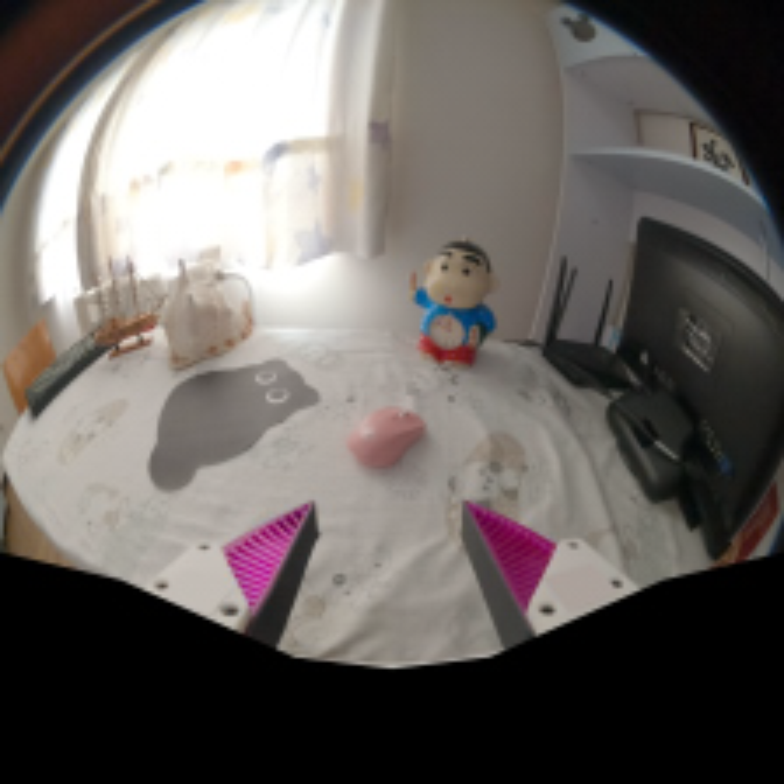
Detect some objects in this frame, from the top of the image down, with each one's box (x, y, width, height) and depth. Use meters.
1. cartoon boy figurine: [410, 242, 87, 126]; 0.509 m
2. white drawstring bag: [161, 262, 91, 109]; 0.472 m
3. gray mouse pad: [150, 360, 168, 130]; 0.390 m
4. pink computer mouse: [346, 406, 78, 63]; 0.360 m

